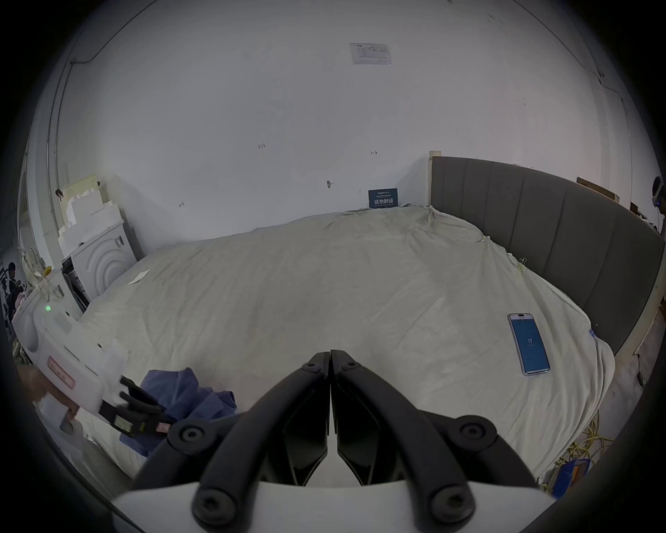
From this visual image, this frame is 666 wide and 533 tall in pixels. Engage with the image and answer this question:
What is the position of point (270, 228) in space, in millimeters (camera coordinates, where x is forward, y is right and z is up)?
(1010, -338, 205)

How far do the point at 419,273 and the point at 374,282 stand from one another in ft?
0.415

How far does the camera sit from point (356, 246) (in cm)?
67.4

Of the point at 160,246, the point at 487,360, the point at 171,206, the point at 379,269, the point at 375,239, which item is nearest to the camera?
the point at 487,360

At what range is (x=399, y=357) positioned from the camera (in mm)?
310

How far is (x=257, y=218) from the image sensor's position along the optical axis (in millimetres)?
1108

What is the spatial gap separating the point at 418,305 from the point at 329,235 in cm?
49.8

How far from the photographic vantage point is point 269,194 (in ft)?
3.423

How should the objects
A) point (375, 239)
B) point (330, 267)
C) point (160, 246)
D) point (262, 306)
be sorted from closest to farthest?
1. point (262, 306)
2. point (330, 267)
3. point (375, 239)
4. point (160, 246)

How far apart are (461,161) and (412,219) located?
1.147 ft

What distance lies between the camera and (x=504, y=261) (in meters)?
0.431

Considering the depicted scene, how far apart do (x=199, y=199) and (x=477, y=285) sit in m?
1.424

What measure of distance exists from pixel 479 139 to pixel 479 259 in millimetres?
1049

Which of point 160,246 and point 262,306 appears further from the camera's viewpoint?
point 160,246

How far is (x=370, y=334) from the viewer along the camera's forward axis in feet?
1.189

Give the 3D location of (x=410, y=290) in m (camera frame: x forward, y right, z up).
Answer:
(0.444, 0.182, -0.057)

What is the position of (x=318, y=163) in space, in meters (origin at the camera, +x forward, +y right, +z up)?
(0.977, -0.079, 0.564)

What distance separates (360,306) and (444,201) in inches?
29.97

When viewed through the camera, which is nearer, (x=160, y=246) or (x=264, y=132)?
(x=264, y=132)

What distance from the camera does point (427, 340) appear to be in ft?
1.071

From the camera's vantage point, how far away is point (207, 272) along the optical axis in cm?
66.3

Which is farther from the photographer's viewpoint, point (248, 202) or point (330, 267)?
point (248, 202)

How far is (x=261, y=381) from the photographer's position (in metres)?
0.296
